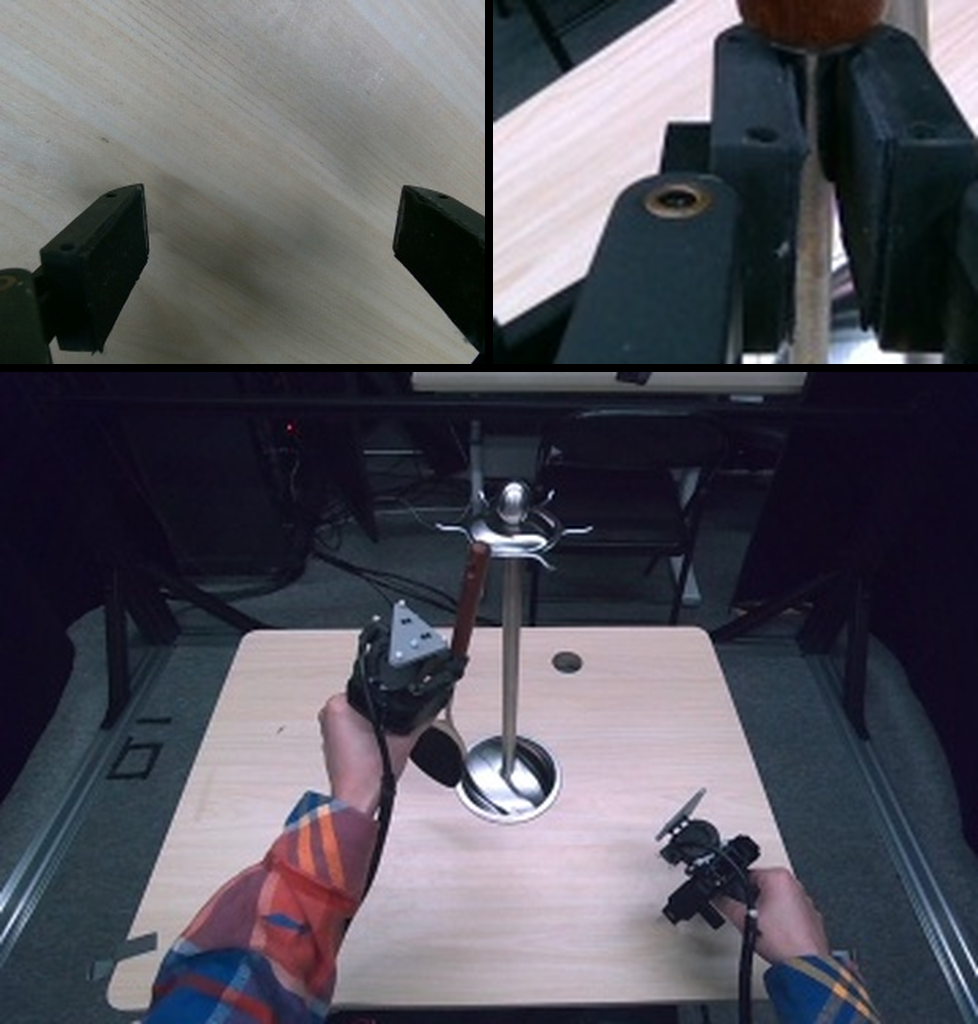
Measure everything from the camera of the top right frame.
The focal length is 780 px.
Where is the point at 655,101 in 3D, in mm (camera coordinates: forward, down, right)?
(488, -51, -50)

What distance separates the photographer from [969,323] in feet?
0.26

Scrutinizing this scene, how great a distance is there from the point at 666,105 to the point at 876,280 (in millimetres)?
405

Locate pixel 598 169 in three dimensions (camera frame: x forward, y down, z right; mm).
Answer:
(465, -8, -81)

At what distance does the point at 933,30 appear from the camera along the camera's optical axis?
471 millimetres

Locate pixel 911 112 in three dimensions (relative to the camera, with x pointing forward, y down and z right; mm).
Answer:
(84, -8, 19)

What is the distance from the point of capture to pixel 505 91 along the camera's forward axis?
57.68 inches

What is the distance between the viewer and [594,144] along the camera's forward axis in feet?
1.56

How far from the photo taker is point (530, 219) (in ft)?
1.49

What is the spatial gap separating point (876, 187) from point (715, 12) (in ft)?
1.51

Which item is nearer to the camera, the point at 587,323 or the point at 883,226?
the point at 587,323

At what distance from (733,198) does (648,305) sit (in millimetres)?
16

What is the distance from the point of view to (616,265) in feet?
0.22

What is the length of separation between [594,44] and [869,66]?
1.44 meters

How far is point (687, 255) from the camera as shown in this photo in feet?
0.23

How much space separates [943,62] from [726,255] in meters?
0.41

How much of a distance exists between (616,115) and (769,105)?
41.0 centimetres

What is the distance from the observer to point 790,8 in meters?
0.09

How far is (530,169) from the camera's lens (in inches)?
18.76
